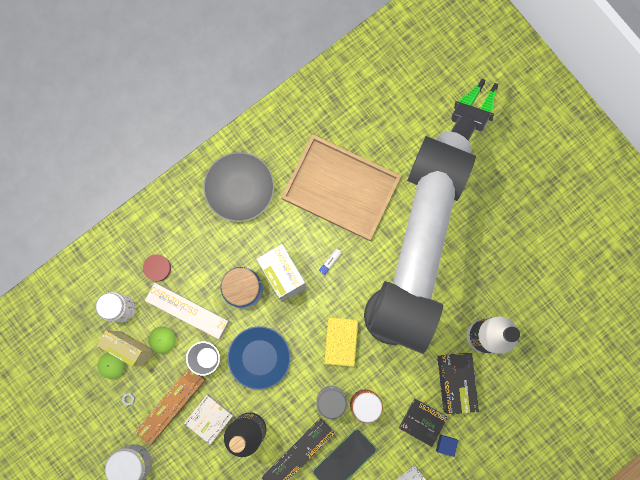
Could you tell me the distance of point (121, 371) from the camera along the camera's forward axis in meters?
1.933

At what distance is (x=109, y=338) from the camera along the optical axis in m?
1.825

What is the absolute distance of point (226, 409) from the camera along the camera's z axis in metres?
1.948

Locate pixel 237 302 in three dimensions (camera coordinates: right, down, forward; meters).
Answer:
(-0.180, 0.136, 1.891)

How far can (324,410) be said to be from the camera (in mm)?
1821

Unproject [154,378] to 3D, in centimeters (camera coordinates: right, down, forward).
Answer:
(-37.6, 31.4, 196.6)

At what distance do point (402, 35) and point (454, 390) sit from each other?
2.755 ft

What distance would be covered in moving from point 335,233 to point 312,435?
0.460 metres

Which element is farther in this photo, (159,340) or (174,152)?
(174,152)

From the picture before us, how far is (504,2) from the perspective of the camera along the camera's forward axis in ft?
6.802

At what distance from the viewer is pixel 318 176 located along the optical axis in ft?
6.625

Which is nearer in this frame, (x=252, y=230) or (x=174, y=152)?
(x=252, y=230)

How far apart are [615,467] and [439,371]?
0.447 m

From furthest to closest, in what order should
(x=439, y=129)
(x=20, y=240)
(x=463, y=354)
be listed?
(x=20, y=240), (x=439, y=129), (x=463, y=354)

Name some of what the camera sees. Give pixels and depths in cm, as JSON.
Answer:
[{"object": "box", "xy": [300, 452], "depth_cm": 190.9}, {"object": "tray", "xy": [341, 187], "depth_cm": 201.6}]

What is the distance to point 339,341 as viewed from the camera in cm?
193.8

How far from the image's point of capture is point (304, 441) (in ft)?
6.274

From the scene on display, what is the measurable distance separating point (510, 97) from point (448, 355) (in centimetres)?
63.1
